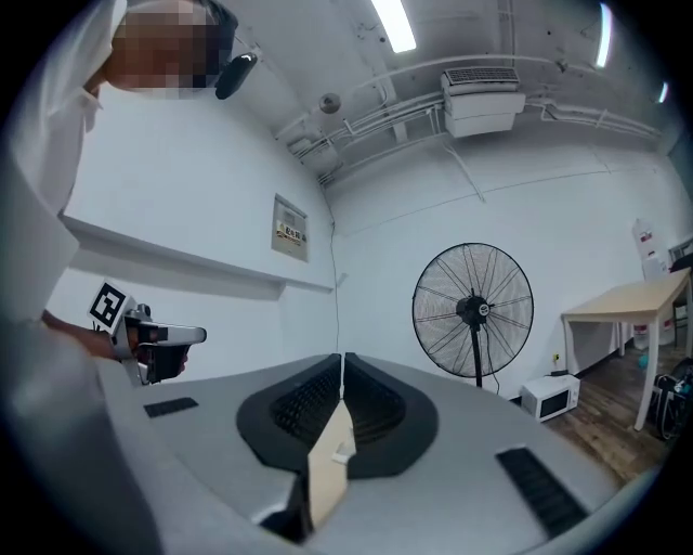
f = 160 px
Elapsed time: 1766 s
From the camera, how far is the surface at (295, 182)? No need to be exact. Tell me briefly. That's 5 ft.
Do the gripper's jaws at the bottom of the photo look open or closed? They look nearly closed, with a thin pale piece between them.
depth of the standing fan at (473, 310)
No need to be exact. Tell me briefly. The standing fan at (473, 310) sits about 3 ft away.
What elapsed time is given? The elapsed time given is 1766 s.
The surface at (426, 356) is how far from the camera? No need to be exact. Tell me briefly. It's roughly 5 ft from the lens.
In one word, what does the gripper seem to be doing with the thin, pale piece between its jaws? Holding
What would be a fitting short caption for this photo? Fisheye gripper view of a white-walled room
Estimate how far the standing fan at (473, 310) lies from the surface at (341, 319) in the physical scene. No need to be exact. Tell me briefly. Around 4 ft, point to point.
